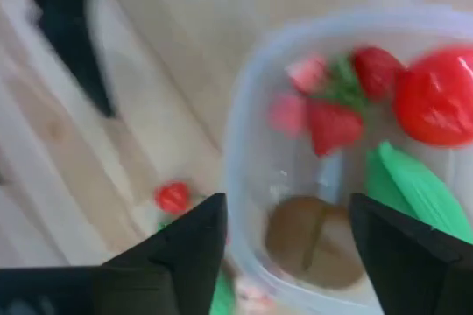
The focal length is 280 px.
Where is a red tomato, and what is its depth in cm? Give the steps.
Position in the image: (454, 90)
Endpoints: (452, 46), (452, 145)
Apparent size = 145 - 46 = 99 px
Real size: about 4.8 cm
Depth = focal length * real size / apparent size = 280 * 4.8 / 99 = 13.6 cm
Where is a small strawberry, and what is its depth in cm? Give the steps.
Position in the image: (307, 70)
Endpoints: (292, 83), (326, 68)
Apparent size = sqrt((326 - 292)^2 + (83 - 68)^2) = 37 px
Real size: about 2.2 cm
Depth = focal length * real size / apparent size = 280 * 2.2 / 37 = 16.6 cm
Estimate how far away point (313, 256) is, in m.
0.15
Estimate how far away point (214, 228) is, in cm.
8.3
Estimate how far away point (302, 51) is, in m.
0.19
